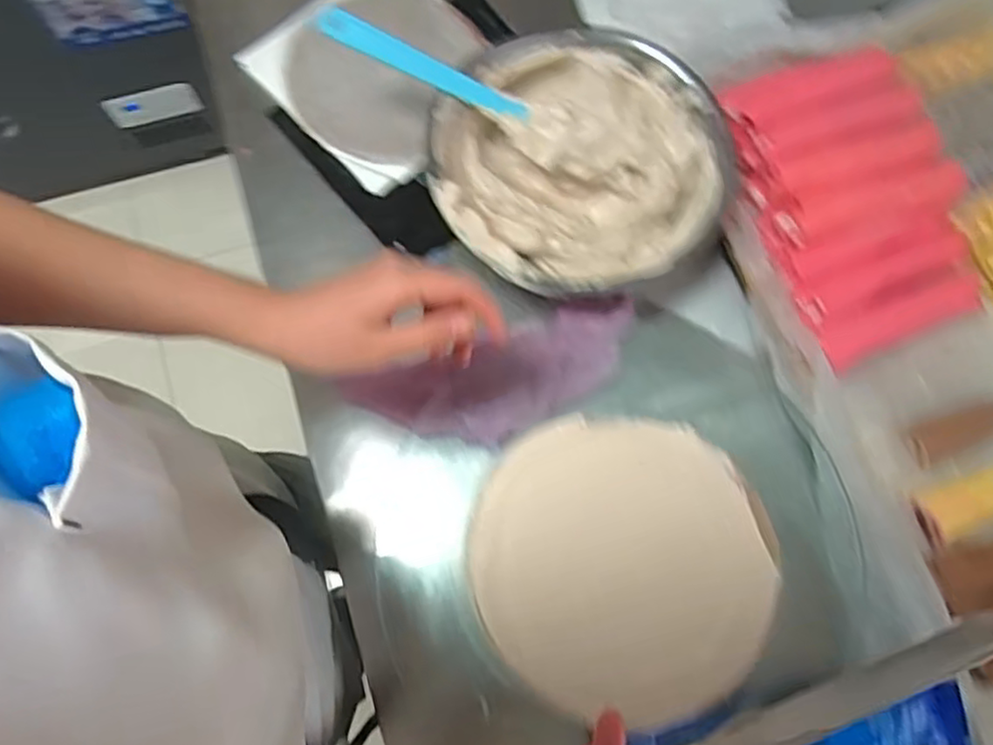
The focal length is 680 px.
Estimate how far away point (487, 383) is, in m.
0.534
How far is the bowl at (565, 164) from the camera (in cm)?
56.6
